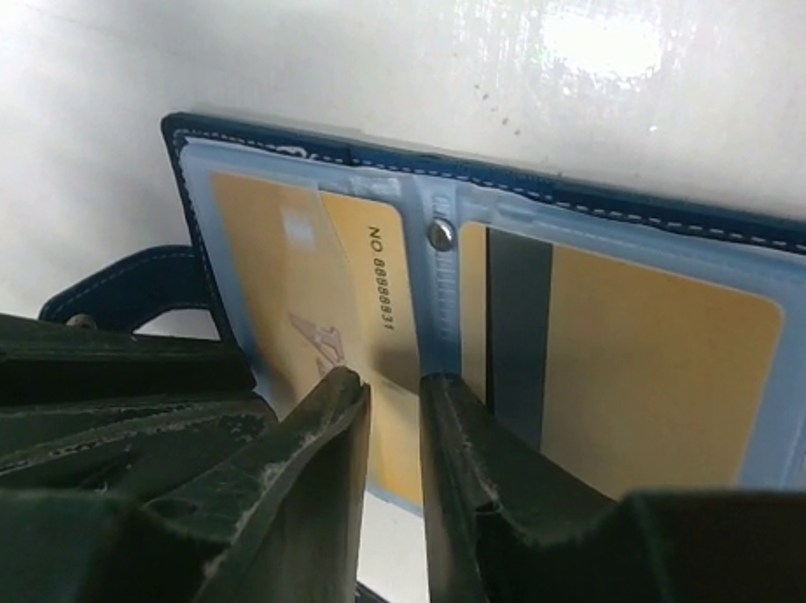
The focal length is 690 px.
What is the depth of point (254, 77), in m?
0.145
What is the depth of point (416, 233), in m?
0.133
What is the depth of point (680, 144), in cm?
10.2
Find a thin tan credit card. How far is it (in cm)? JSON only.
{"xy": [644, 373], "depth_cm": 11.8}
